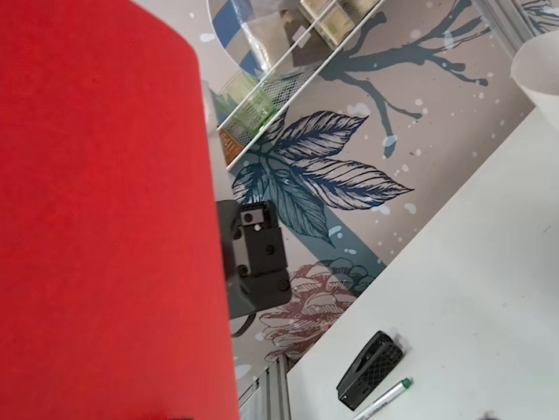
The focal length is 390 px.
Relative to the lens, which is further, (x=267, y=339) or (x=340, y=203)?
(x=267, y=339)

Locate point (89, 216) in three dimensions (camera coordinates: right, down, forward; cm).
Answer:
(-3.7, 0.1, 8.4)

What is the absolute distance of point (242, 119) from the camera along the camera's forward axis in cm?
62.5

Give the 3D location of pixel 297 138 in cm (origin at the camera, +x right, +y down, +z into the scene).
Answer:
(3.9, -12.5, 74.0)

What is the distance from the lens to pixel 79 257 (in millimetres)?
82

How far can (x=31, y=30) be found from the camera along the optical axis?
0.260 feet

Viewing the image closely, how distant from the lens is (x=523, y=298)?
1.374 feet

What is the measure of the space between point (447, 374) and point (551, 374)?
0.397ft

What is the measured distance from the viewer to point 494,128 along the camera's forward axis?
74.2 cm

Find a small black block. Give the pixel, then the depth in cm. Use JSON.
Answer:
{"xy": [370, 368], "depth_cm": 51.9}

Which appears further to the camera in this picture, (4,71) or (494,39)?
(494,39)

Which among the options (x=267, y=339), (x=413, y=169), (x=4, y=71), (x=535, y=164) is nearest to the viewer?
(x=4, y=71)

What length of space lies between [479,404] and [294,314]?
1.527 feet

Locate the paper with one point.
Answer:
[31, 231]

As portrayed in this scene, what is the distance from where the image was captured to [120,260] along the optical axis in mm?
90

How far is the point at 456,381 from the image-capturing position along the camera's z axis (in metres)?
0.422

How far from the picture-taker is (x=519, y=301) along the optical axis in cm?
42.1

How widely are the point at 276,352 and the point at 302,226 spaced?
0.260 meters

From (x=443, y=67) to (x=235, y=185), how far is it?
448 millimetres
